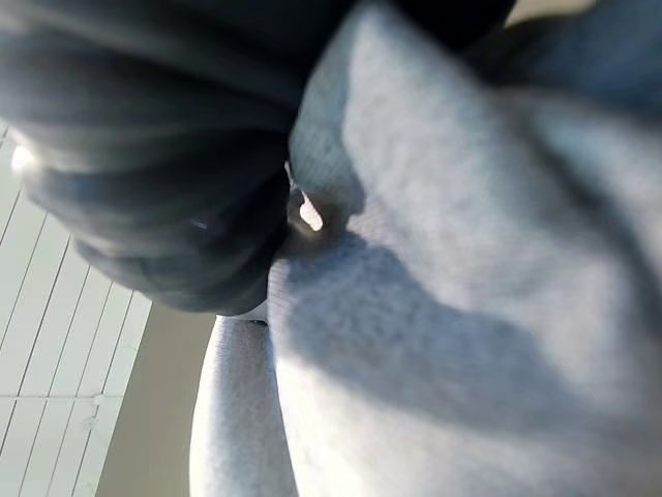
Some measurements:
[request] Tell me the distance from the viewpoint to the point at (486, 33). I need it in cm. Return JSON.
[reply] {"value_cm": 6.1}
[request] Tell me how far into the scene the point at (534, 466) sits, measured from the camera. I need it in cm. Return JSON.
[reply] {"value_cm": 5.1}
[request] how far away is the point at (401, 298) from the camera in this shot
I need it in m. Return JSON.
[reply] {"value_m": 0.061}
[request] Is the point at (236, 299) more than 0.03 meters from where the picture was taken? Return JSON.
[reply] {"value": true}
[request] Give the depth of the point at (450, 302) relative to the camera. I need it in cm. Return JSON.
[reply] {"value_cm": 6.7}
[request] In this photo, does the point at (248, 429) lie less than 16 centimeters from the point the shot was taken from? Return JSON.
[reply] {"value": true}
